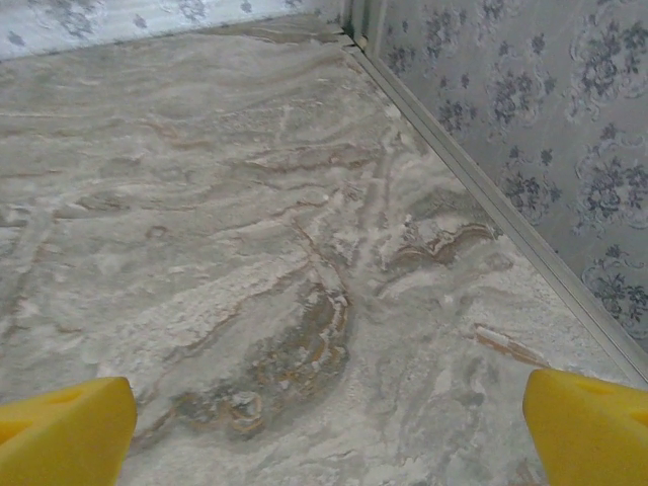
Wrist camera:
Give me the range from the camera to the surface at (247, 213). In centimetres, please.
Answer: The surface at (247, 213) sits about 29.0 centimetres away.
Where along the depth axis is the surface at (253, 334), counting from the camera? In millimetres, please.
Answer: Depth: 236 millimetres.
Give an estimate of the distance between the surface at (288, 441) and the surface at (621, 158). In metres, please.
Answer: Straight line: 0.274 metres.
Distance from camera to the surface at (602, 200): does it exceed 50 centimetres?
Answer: No.
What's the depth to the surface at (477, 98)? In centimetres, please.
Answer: It's roughly 36.0 centimetres from the lens.
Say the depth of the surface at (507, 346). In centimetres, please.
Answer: The surface at (507, 346) sits about 23.9 centimetres away.
